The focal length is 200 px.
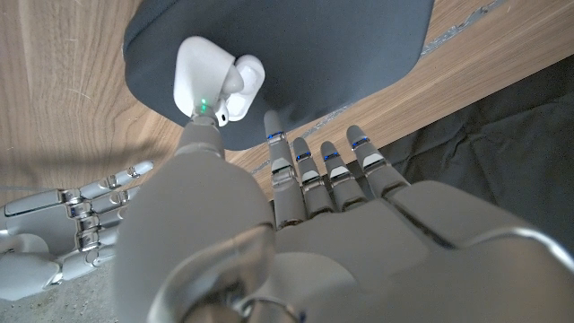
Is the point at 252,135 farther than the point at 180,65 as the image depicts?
Yes

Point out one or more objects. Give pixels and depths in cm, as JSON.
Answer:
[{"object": "black case", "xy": [341, 54], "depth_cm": 15.5}]

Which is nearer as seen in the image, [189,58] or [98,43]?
[189,58]

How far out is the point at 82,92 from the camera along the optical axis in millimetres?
225

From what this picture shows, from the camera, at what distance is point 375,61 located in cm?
16.8

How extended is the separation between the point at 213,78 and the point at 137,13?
0.09 meters

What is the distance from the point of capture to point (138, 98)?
0.508 ft

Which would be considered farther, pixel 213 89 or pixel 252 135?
pixel 252 135

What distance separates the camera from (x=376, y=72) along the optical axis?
18.0cm

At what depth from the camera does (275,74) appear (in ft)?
0.52

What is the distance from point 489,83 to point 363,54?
405 mm

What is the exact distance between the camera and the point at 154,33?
133 mm

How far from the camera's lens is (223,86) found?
12.2 centimetres

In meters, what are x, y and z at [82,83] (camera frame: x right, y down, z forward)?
(-0.218, -0.083, 0.217)

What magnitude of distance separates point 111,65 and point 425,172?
601 mm

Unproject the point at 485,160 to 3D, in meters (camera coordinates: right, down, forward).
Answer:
(0.425, -0.013, 0.417)

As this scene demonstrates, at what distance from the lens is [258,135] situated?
0.763 ft

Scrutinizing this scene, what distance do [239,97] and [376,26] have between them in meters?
0.11
